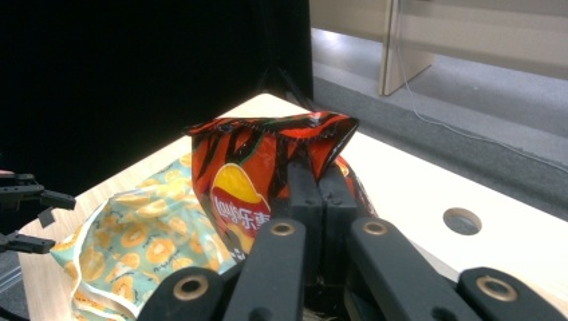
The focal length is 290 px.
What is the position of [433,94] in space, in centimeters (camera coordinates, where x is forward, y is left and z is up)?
(176.4, -91.1, 40.3)

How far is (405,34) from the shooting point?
1521 millimetres

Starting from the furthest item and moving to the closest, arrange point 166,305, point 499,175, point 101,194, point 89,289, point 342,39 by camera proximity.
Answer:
point 342,39, point 499,175, point 101,194, point 89,289, point 166,305

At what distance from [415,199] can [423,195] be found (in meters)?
0.016

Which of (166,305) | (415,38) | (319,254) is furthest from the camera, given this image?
(415,38)

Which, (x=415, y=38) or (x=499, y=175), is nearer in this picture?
(x=499, y=175)

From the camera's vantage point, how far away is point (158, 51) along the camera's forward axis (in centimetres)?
119.0

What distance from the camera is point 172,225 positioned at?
1.459ft

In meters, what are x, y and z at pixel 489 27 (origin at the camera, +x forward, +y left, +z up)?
(1.214, -0.866, 0.560)

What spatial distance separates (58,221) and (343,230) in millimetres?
616

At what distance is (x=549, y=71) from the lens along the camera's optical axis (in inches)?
44.92

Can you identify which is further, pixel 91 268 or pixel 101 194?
pixel 101 194

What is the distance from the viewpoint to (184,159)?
1.873 feet

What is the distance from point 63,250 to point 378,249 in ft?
1.383

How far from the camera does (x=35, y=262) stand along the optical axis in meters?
0.463

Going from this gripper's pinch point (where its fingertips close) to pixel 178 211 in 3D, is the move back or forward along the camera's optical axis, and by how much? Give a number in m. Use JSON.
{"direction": "forward", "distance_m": 0.327}

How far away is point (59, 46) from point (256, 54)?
873mm

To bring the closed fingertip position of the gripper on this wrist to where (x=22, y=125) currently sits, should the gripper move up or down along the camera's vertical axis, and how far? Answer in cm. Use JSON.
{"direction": "up", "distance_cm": 12.6}

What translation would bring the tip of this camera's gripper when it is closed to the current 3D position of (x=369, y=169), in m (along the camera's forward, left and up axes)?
(0.401, -0.142, -0.009)

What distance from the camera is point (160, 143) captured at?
4.504 feet

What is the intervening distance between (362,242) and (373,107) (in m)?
1.791

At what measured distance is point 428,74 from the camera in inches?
76.64

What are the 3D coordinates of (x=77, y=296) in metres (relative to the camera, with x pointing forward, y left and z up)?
(0.377, 0.270, -0.178)

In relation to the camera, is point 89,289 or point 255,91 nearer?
point 89,289

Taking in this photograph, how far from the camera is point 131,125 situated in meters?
1.240

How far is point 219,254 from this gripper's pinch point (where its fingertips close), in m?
0.337

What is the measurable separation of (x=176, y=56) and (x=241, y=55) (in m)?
0.363
